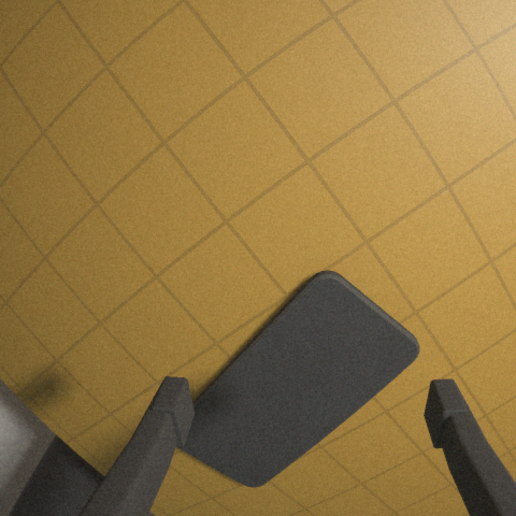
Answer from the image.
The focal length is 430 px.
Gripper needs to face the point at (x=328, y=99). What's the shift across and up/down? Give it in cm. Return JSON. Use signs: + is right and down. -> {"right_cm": 0.9, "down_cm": -8.7}
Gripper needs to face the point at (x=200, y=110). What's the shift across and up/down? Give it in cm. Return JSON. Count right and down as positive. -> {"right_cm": -5.1, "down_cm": -8.4}
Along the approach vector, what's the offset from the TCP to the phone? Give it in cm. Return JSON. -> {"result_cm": 8.7}
